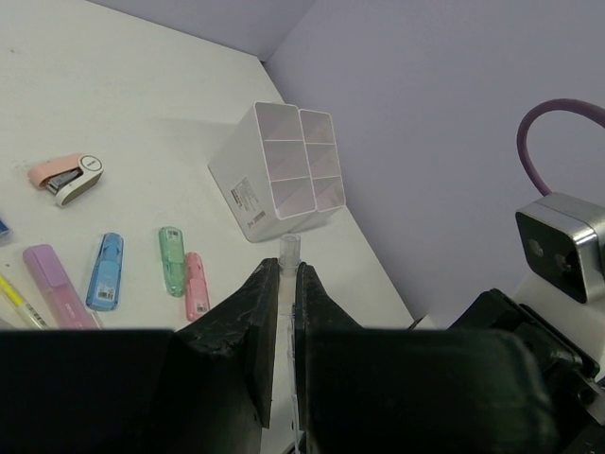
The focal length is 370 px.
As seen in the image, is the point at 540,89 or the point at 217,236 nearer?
the point at 217,236

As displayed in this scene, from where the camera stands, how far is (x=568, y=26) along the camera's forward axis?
1.870ft

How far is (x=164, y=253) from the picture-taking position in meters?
0.422

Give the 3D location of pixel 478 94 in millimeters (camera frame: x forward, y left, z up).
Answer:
(656, -314, 243)

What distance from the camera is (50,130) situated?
1.348 ft

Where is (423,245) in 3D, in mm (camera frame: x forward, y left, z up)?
(753, -244, -31)

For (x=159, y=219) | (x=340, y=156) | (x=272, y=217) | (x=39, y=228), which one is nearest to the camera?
(x=39, y=228)

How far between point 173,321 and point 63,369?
15.43 inches

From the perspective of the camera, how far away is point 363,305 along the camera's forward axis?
2.133 feet

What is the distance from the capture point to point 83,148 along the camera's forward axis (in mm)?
429

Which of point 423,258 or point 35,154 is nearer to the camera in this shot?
point 35,154

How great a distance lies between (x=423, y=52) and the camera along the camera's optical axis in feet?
2.291

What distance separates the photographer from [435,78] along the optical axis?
69.3 cm

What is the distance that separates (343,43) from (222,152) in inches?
17.13

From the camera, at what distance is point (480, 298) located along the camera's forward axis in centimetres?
19.3

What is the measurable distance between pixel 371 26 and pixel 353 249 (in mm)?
452

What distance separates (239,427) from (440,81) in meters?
0.748
